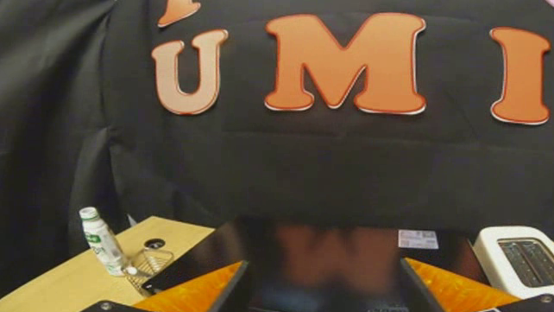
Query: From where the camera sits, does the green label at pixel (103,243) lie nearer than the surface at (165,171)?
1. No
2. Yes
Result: 2. Yes
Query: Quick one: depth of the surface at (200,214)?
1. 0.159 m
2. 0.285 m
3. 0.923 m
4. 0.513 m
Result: 3. 0.923 m
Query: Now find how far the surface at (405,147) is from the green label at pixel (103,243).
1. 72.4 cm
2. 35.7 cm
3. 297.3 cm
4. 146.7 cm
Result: 1. 72.4 cm
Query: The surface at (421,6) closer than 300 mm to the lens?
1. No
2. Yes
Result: 1. No
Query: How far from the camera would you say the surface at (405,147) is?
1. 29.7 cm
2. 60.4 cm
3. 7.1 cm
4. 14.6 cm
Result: 2. 60.4 cm
